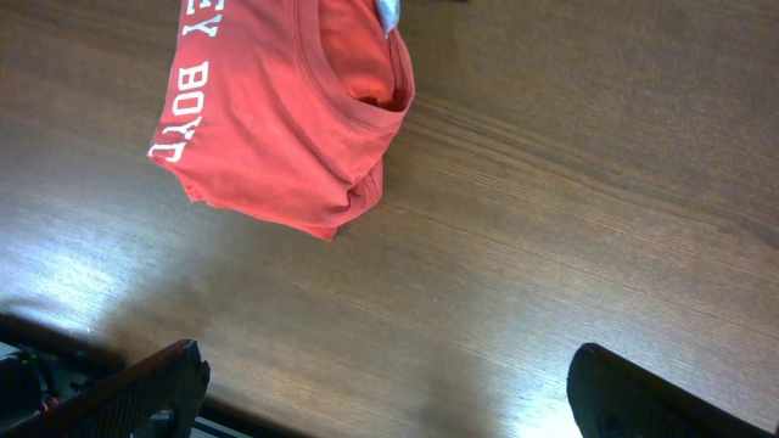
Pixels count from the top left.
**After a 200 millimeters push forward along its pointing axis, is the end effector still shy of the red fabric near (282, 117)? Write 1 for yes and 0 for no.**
1

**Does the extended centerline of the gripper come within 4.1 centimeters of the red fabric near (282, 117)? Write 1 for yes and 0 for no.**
0

